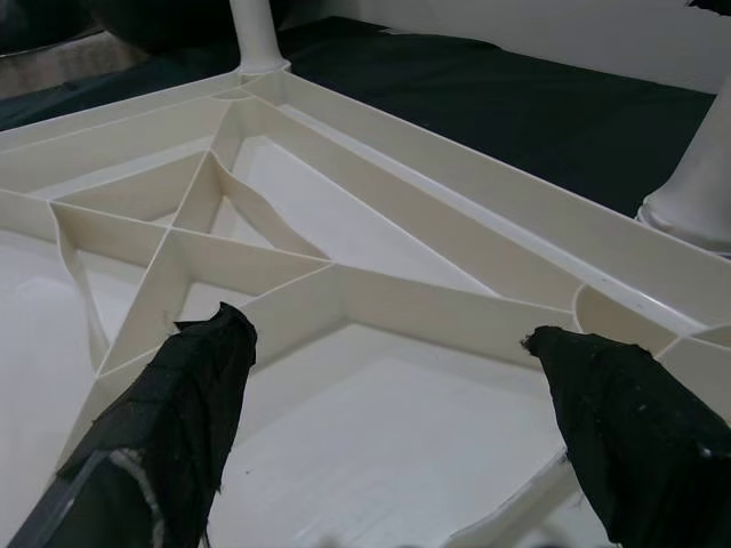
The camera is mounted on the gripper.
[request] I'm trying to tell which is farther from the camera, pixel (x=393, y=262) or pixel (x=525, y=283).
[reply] pixel (x=393, y=262)
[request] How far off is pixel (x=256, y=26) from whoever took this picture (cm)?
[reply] 44.2
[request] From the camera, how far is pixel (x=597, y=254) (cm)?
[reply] 22.8
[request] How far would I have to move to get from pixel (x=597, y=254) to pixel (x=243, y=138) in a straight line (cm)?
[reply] 30.8
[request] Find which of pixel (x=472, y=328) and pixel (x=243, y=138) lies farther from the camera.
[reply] pixel (x=243, y=138)
